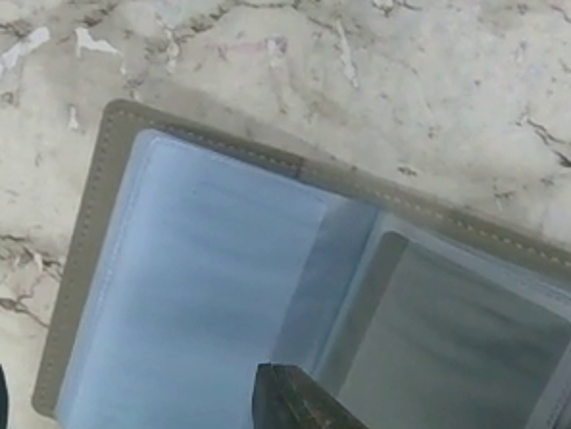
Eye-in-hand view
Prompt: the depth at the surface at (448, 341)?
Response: About 20.9 cm.

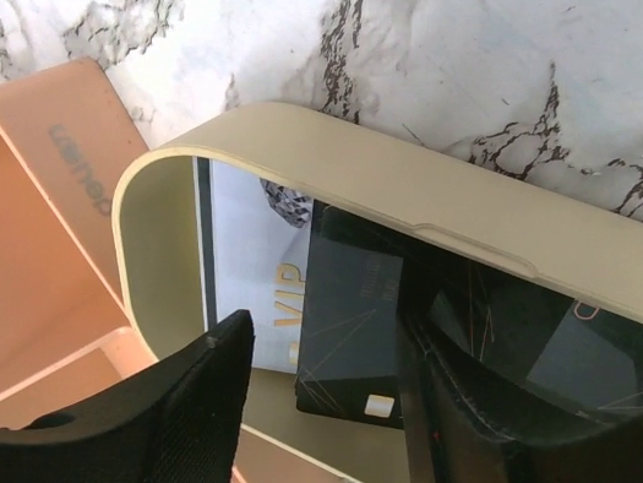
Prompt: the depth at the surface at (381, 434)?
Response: About 17.4 cm.

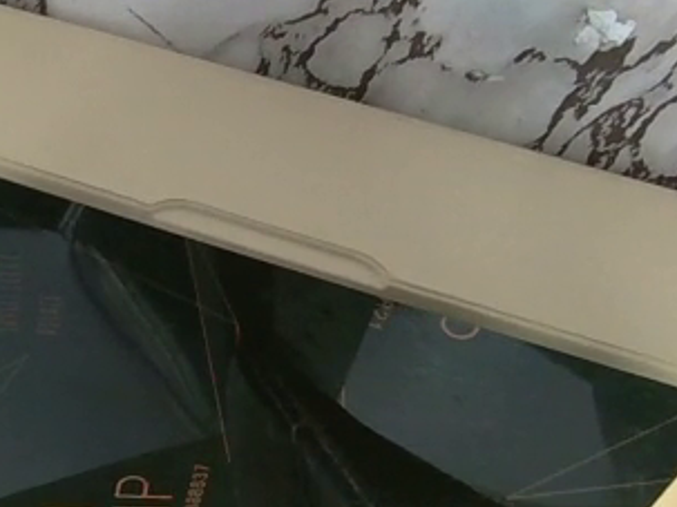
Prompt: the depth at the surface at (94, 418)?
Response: About 14.6 cm.

